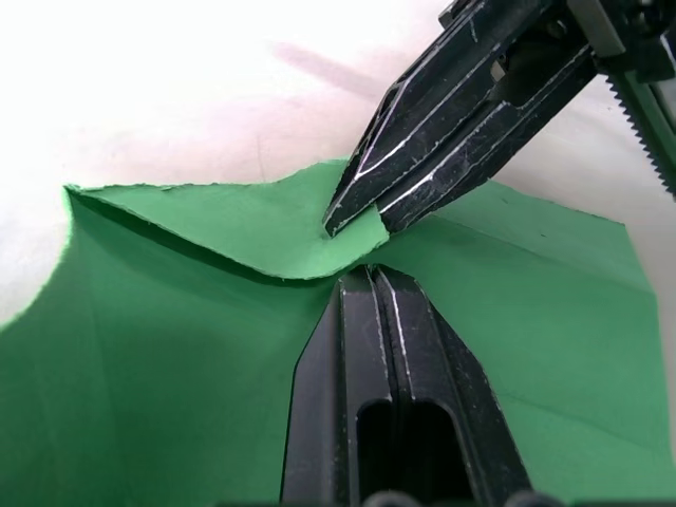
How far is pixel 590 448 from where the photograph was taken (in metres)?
0.092

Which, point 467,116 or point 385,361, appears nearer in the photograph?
point 385,361

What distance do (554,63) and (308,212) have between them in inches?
2.67

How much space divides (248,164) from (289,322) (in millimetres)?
68

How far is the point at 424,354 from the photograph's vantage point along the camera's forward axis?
6.4cm

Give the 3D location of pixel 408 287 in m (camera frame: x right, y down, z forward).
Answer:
(0.014, 0.007, 0.083)

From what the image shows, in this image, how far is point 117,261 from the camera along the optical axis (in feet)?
0.299

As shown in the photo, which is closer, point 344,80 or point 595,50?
point 595,50

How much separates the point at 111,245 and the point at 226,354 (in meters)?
0.036

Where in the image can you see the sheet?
[190, 380]

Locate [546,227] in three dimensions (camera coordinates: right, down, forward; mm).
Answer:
(70, -8, 140)

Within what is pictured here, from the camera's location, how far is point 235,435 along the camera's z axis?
0.078 meters

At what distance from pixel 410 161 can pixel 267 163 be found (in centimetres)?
6.4

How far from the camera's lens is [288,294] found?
100 mm

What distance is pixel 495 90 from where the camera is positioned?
94 millimetres

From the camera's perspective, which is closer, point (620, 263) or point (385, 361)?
point (385, 361)

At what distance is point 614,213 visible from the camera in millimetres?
153

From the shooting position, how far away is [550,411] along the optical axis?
0.096 m
